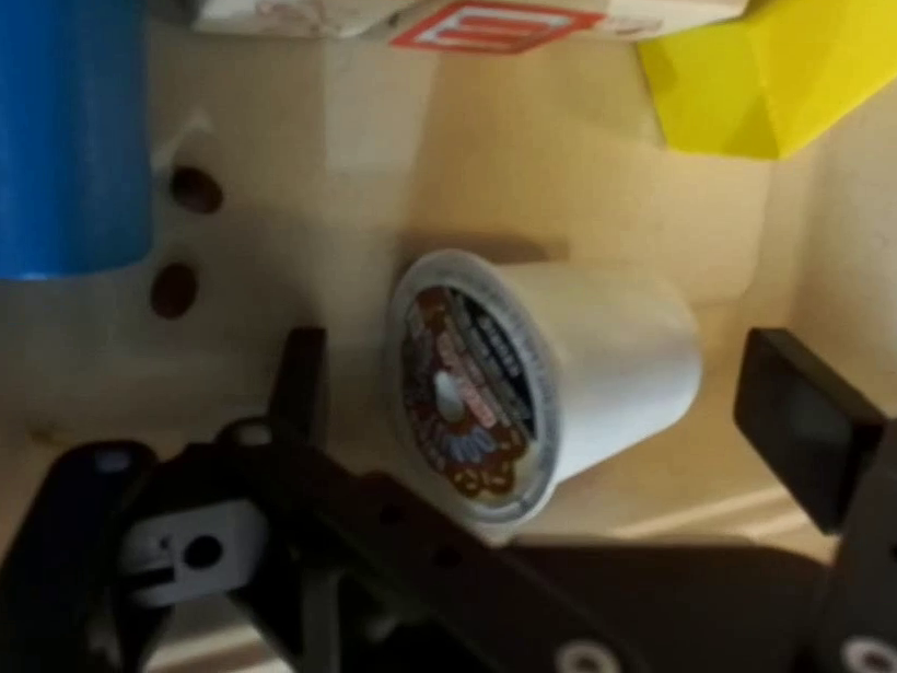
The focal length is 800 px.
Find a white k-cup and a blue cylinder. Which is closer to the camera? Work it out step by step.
White k-cup: pixel (621, 357), depth: about 13.5 cm
Blue cylinder: pixel (36, 93), depth: about 10.9 cm
Depths: 10.9 < 13.5
Closer to the camera: blue cylinder
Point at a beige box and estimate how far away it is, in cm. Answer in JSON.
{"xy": [889, 215], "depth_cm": 19.9}
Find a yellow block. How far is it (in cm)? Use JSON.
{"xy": [813, 39], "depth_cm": 15.4}
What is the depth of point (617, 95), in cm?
17.5
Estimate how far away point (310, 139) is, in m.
0.149
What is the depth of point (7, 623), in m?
0.081
